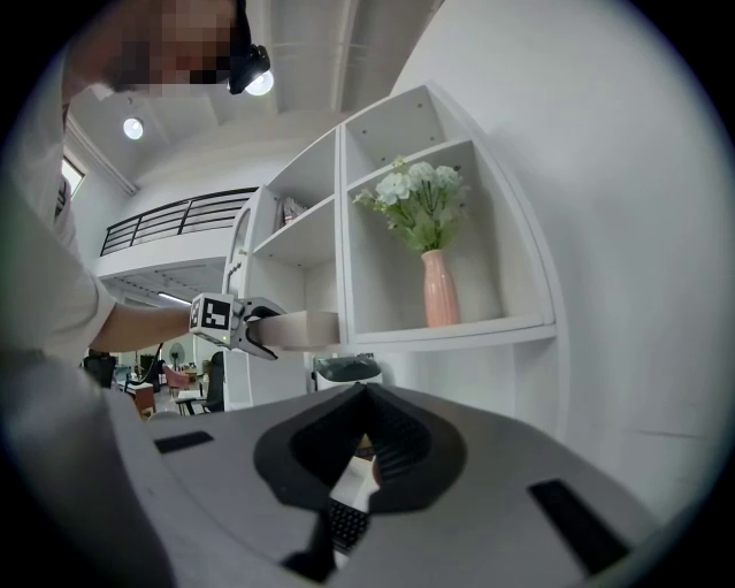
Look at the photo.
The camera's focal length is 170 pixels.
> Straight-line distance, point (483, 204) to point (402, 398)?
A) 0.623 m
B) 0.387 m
B)
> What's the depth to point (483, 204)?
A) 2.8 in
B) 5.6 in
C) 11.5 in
C)
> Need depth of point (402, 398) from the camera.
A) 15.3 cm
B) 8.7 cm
B)
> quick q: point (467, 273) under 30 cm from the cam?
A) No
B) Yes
A)
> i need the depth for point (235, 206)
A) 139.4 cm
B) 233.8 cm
B)
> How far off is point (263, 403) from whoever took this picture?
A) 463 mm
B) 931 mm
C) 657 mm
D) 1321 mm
A)
